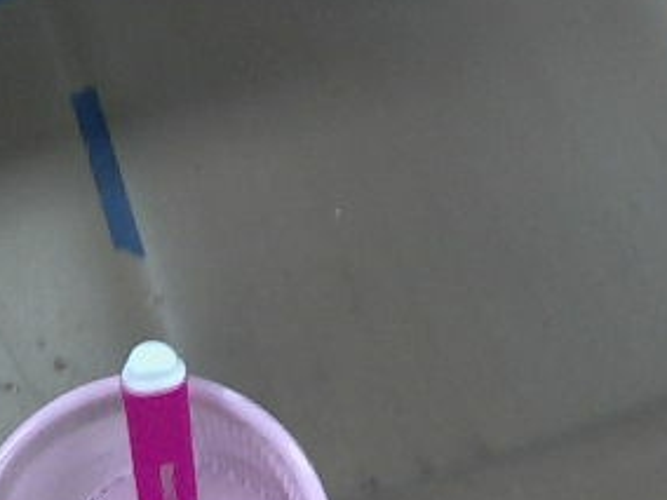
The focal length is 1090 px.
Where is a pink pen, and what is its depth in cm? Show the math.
Location: (156, 381)
Endpoints: (138, 496), (195, 491)
Span in pixels = sqrt((195 - 138)**2 + (496 - 491)**2) = 57 px
Actual span ~ 1.4 cm
Depth = focal length * actual span / span in pixels = 1090 * 1.4 / 57 = 26.8 cm
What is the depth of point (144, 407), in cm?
25.4
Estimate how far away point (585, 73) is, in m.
0.415
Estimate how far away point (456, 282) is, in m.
0.381
